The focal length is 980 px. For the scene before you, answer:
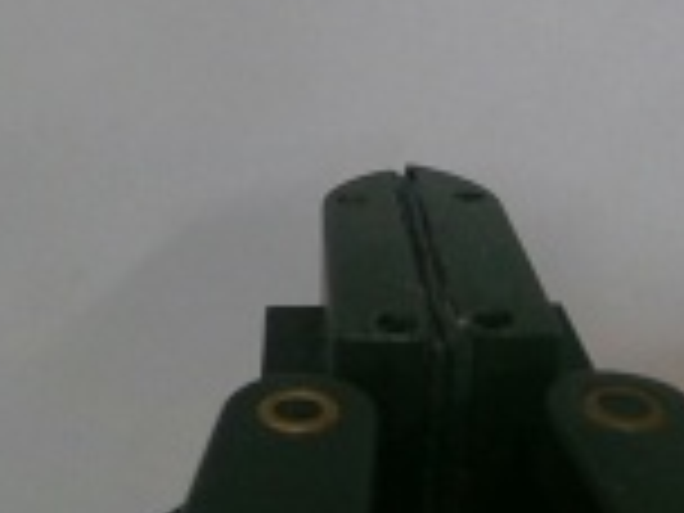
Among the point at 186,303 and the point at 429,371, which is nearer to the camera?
the point at 429,371

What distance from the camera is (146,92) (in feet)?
0.425

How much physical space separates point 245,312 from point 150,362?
1.3 centimetres

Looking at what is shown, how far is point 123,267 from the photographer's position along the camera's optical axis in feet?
0.399

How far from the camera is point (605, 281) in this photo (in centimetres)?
11.8

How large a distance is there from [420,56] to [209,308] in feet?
0.142

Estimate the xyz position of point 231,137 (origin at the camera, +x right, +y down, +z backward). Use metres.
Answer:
(-0.014, -0.016, -0.126)

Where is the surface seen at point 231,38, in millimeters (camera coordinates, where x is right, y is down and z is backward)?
(-15, -30, -131)

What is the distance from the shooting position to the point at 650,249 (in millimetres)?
119

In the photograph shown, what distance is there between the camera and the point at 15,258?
12.3 cm

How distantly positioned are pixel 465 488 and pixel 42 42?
0.296 feet

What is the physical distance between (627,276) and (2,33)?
0.090 metres

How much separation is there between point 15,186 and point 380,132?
0.158ft

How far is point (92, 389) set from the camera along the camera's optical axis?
0.384ft

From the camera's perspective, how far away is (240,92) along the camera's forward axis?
0.129 meters

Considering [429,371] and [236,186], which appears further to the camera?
[236,186]

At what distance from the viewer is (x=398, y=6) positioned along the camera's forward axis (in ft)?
0.432

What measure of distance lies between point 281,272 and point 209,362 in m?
0.014

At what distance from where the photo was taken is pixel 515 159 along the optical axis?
12.4 centimetres

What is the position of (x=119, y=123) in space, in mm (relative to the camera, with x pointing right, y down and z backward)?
(-30, -18, -128)
